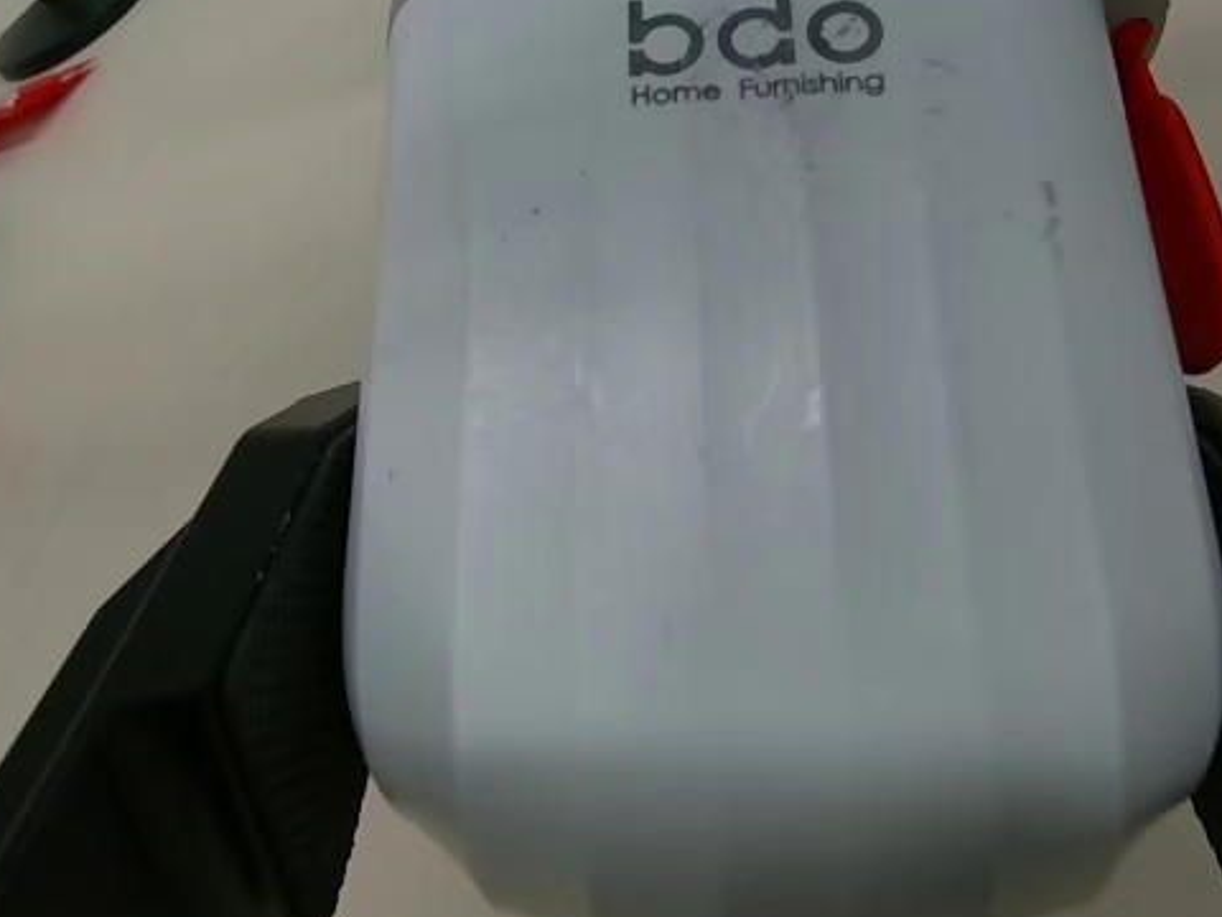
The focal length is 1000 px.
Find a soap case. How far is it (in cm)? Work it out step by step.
Position in the image: (772, 368)
Edge pixels: (356, 444), (1181, 380)
Size in pixels = √((1181 - 356)² + (444 - 380)²) = 827 px
True size ≈ 5.8 cm
Depth = focal length × true size / size in pixels = 1000 × 5.8 / 827 = 7.0 cm
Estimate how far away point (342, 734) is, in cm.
7.3
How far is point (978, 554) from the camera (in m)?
0.062
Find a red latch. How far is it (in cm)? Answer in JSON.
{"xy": [1179, 227], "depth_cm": 8.8}
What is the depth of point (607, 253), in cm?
7.1
